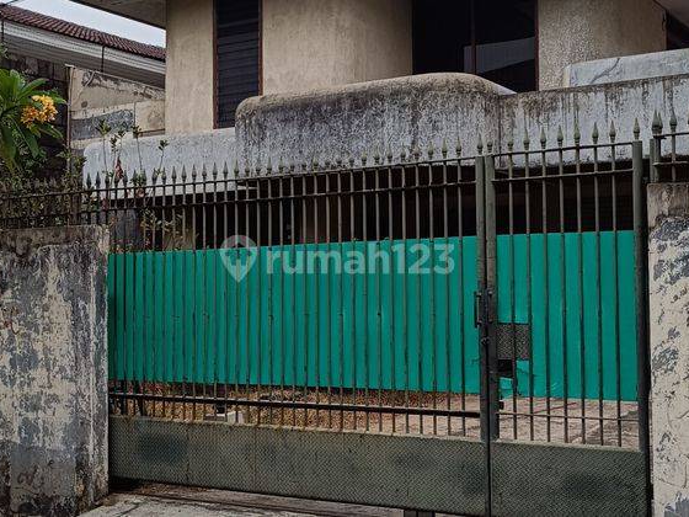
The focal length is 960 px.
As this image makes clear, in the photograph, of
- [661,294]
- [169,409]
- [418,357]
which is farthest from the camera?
[169,409]

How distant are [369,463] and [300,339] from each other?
987 mm

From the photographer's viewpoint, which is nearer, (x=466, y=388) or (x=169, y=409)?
(x=466, y=388)

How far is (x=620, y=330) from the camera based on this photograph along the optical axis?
5563 mm

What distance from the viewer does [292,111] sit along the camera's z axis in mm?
10996

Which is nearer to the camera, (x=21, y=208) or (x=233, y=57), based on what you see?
(x=21, y=208)

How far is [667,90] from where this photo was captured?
9588 mm

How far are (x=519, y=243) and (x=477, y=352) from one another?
2.38 feet

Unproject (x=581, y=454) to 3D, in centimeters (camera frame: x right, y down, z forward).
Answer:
(137, 114, 557)

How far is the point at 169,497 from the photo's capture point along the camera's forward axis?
24.0 ft

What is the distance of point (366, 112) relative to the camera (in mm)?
10526

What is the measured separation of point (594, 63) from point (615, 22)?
1.88 metres

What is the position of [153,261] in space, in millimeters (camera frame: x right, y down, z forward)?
(-1466, 24, 7337)

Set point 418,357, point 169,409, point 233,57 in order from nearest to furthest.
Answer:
point 418,357 → point 169,409 → point 233,57

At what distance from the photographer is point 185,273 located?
282 inches

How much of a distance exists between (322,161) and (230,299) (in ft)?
13.5

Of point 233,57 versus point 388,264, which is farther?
point 233,57

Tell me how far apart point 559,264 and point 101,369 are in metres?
3.58

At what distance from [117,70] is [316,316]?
17.0m

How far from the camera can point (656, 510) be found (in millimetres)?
5216

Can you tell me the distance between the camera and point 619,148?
9.82m

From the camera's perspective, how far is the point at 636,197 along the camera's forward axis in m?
5.50

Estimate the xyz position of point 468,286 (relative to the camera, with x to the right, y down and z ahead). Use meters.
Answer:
(0.78, 0.17, 6.02)
